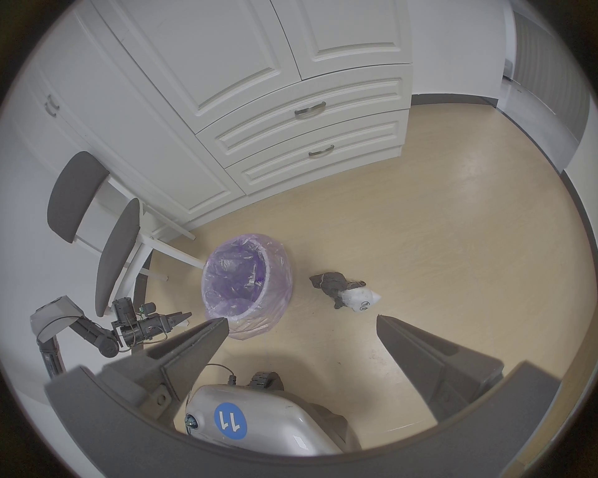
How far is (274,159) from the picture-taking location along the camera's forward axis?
2.038ft

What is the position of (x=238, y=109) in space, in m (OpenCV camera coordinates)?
(-0.192, -0.419, 0.413)

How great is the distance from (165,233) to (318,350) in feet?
3.68

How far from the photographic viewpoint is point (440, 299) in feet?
1.34

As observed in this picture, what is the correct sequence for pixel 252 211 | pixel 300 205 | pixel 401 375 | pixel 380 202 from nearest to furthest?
pixel 401 375 → pixel 380 202 → pixel 300 205 → pixel 252 211

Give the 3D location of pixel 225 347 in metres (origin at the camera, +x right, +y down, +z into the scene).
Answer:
(-0.301, 0.445, 0.558)

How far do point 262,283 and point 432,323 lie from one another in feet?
1.88

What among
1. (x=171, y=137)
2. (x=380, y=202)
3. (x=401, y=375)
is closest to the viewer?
(x=401, y=375)

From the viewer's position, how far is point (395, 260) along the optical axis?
0.51 metres

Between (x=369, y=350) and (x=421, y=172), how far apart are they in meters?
0.78

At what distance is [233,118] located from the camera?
1.428ft

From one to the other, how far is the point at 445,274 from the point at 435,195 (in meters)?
0.34

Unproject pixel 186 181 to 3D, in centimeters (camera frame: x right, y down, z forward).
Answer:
(-50.0, -25.8, 61.0)

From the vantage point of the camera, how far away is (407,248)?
513 mm

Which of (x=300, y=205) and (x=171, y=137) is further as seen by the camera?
(x=300, y=205)

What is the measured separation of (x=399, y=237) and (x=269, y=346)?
62.1 centimetres

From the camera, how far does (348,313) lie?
0.49m

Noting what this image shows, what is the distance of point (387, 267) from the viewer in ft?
1.68

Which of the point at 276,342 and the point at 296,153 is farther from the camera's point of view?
the point at 296,153

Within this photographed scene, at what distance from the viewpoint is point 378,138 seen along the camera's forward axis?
582mm

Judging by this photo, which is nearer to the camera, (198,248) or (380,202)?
(380,202)

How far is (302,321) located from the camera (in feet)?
1.73

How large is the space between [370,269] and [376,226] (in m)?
0.17
